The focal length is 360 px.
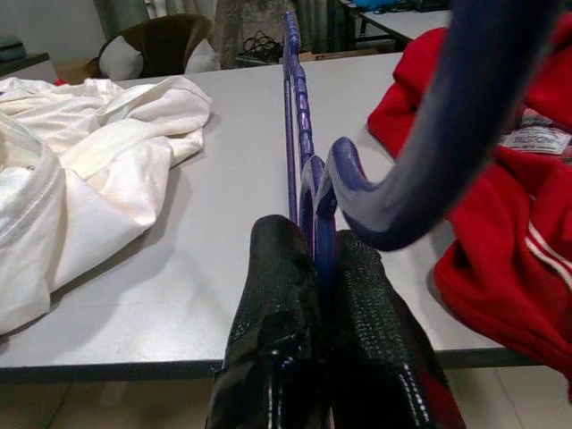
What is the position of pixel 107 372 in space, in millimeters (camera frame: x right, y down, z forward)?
(-96, 85, 193)

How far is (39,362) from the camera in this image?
196 mm

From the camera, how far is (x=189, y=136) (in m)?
0.432

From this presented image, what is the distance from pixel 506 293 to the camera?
17.1 cm

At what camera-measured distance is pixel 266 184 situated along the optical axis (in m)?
0.336

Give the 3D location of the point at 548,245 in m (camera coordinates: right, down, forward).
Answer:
(0.141, 0.018, 0.194)

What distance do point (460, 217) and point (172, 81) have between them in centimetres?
39.0

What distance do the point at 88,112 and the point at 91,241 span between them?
0.928 ft

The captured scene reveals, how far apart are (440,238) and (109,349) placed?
215 mm

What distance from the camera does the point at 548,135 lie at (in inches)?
10.46

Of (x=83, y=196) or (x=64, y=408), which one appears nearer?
(x=83, y=196)

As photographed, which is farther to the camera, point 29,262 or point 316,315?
point 29,262

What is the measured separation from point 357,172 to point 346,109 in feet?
1.459

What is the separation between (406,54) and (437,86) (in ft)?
1.260

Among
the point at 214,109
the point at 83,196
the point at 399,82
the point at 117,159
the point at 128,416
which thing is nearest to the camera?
the point at 83,196

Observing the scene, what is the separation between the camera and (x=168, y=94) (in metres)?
0.459

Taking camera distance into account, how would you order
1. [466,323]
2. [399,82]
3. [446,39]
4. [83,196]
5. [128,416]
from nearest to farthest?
[446,39] < [466,323] < [83,196] < [399,82] < [128,416]

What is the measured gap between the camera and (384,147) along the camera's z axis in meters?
0.375

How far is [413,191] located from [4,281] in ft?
0.781

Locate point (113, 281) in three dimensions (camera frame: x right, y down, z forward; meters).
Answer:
(-0.117, 0.047, 0.243)

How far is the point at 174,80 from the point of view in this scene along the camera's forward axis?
461mm

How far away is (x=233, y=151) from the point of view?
1.329 ft

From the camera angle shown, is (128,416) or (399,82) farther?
(128,416)
